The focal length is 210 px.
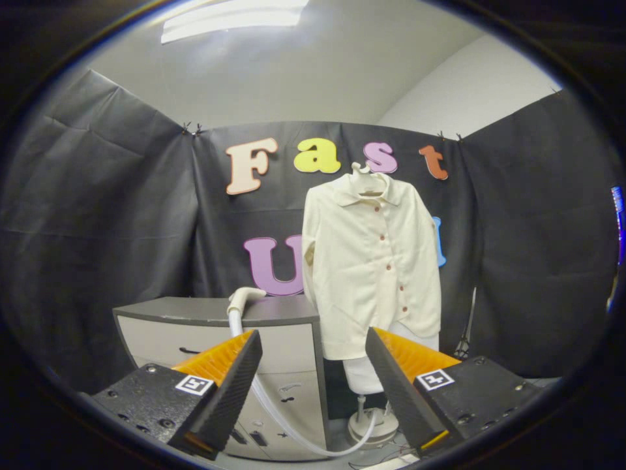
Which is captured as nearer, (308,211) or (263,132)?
(308,211)

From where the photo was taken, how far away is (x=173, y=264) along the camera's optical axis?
719 mm

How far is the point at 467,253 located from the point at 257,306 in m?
1.112

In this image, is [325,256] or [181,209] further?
[181,209]

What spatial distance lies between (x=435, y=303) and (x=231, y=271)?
2.617ft

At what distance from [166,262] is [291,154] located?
81.8 centimetres

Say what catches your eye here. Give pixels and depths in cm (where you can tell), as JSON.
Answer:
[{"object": "cream button-front shirt", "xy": [373, 261], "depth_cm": 56.9}, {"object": "white hanger", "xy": [364, 179]}, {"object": "grey drawer cabinet", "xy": [280, 371], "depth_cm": 37.4}, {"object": "pale hose", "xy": [280, 418]}]

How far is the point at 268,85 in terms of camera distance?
51.40 inches

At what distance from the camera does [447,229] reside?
102.1 centimetres

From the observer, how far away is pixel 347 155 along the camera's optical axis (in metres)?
1.050

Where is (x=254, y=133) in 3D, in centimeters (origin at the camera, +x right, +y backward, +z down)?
(-32.2, -103.0, -64.5)

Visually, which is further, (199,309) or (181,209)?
(181,209)

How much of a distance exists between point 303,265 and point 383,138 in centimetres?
100.5

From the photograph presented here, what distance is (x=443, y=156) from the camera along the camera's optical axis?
3.672 ft

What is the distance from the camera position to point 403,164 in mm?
1071

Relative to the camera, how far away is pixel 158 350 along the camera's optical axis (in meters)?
0.332

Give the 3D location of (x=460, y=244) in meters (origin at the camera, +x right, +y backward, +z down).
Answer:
(0.810, -0.973, 0.050)

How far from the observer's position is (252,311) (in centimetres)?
43.8
